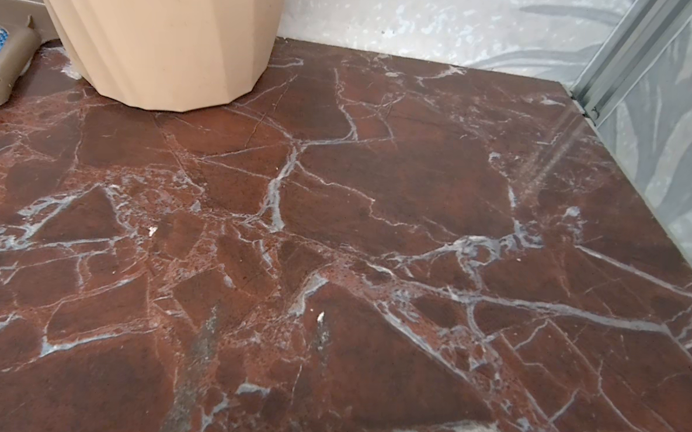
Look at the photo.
### What's the z-distance of pixel (0, 131) from the camera?
About 21.8 centimetres.

### distance from pixel (254, 51) to pixel (211, 282)?
About 15.7 centimetres.

### which one is more distant pixel (28, 77) or pixel (10, 398)
Pixel (28, 77).

